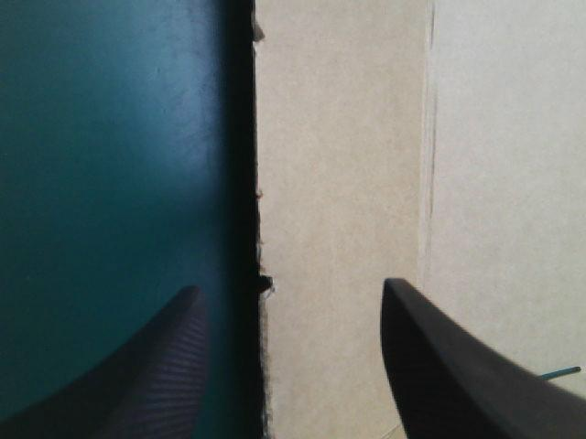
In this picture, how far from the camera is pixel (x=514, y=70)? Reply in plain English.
236 mm.
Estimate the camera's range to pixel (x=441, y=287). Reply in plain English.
It's roughly 239 mm from the lens.
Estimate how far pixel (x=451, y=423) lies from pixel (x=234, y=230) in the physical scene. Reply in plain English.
Roughly 137 mm in a straight line.
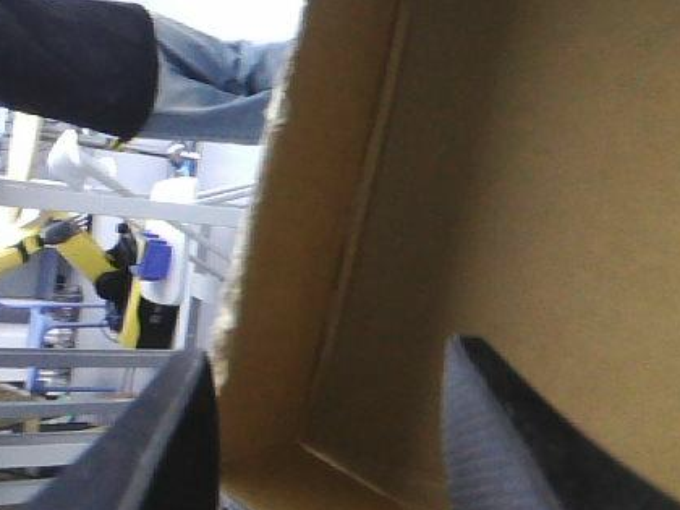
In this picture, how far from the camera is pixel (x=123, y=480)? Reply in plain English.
83 mm.
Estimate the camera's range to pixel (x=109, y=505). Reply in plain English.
It's roughly 78 mm from the lens.
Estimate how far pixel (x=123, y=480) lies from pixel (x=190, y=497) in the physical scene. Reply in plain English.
Roughly 20 mm in a straight line.
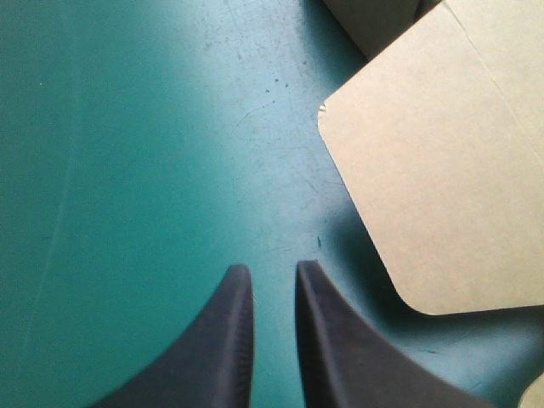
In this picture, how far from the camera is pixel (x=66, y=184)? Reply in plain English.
326 mm.
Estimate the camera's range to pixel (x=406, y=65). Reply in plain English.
It's roughly 198 mm from the lens.
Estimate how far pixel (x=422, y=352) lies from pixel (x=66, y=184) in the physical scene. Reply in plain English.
Roughly 274 mm in a straight line.
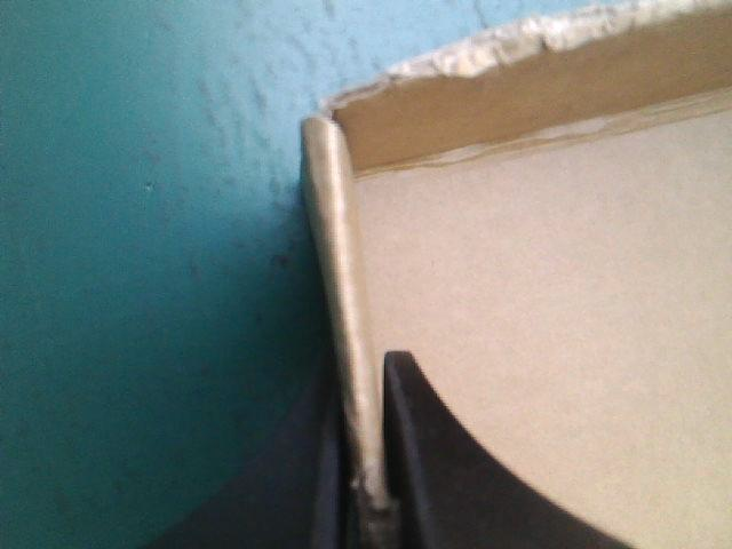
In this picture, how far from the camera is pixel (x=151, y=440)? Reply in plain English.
176 mm.
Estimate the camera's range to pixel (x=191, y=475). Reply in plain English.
It's roughly 179 mm from the lens.
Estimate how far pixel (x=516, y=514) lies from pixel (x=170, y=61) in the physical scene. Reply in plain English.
Roughly 160 mm in a straight line.
